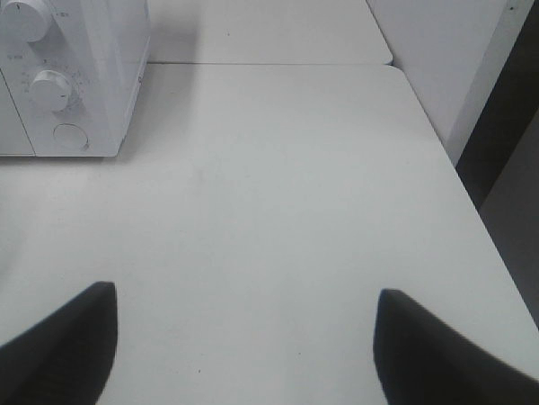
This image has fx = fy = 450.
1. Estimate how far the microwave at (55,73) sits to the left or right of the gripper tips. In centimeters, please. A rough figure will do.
Left by 19 centimeters.
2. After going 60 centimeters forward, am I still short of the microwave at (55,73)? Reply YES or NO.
NO.
